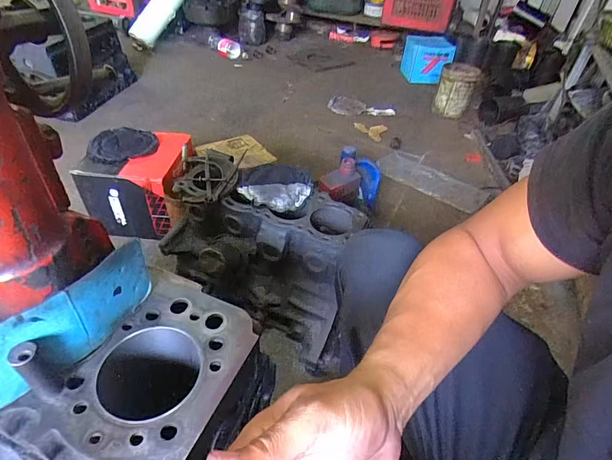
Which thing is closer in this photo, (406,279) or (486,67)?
(406,279)

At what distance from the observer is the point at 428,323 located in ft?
1.024

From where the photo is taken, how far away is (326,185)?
3.395 ft

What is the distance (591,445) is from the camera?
0.236 metres

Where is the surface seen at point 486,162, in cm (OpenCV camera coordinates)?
(69.5, -25.9, 147.1)

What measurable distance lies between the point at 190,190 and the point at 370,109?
120.1 centimetres

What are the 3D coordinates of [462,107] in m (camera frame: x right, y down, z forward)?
(0.702, -0.549, 1.721)

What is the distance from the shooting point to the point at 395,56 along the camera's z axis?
84.81 inches

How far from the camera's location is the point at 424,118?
1709mm

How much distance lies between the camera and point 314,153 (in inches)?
60.05

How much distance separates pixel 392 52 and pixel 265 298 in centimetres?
192.0

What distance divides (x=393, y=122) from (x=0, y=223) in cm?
158.9

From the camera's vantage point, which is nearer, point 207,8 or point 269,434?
point 269,434

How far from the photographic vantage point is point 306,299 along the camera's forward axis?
2.678 feet

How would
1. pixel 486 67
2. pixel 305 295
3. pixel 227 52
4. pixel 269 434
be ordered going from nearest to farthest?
pixel 269 434 → pixel 305 295 → pixel 486 67 → pixel 227 52

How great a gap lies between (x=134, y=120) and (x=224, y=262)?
3.767 feet

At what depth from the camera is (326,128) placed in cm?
160.6

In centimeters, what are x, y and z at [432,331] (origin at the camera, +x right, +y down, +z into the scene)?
(10.2, 8.2, 31.0)

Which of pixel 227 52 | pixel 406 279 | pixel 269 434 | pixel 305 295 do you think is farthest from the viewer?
pixel 227 52

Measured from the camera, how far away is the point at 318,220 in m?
0.790

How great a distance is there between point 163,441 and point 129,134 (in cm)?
92.8

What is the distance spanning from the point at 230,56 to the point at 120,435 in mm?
2240

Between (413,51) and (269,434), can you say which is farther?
(413,51)
